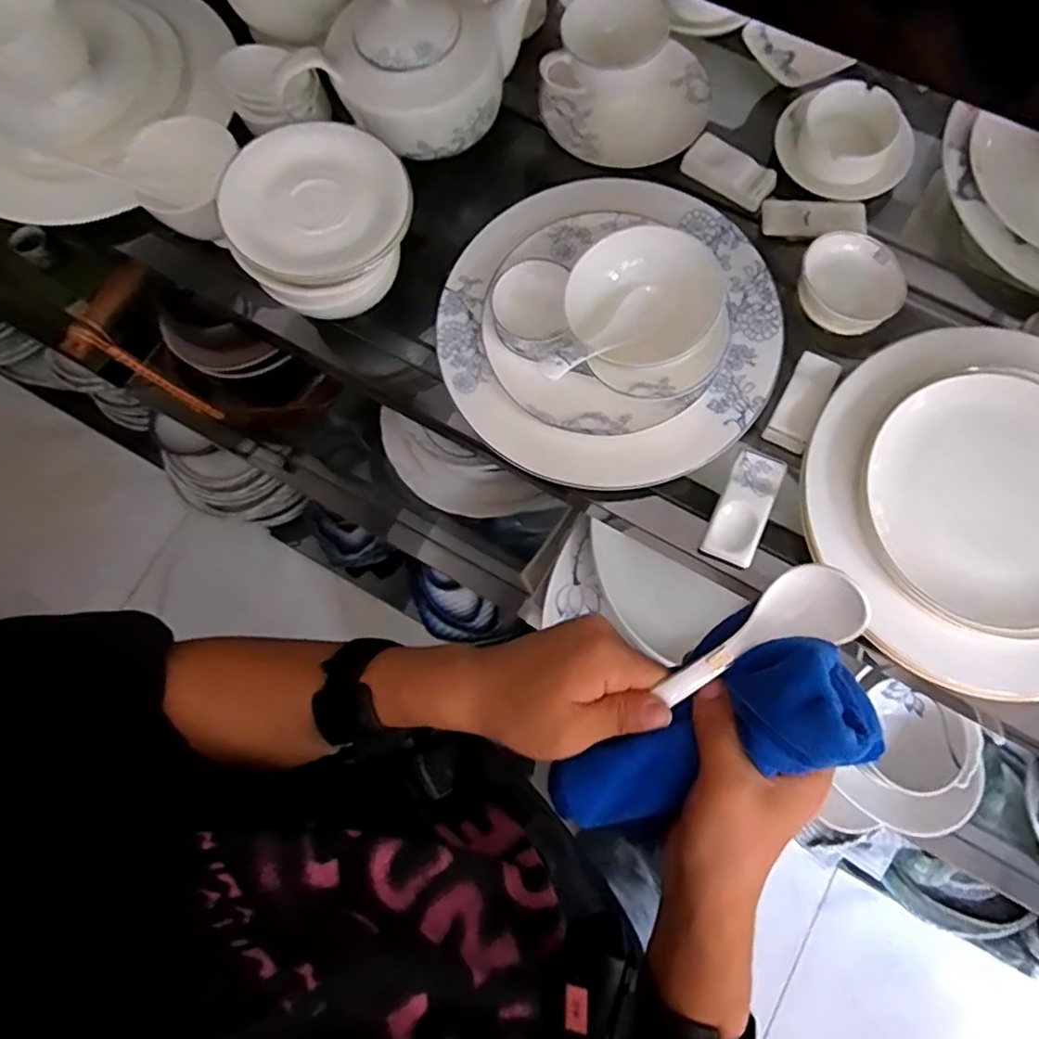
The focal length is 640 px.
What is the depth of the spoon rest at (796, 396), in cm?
48.1
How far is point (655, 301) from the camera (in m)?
0.433
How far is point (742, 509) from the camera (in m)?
0.463
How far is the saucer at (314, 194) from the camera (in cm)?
43.9
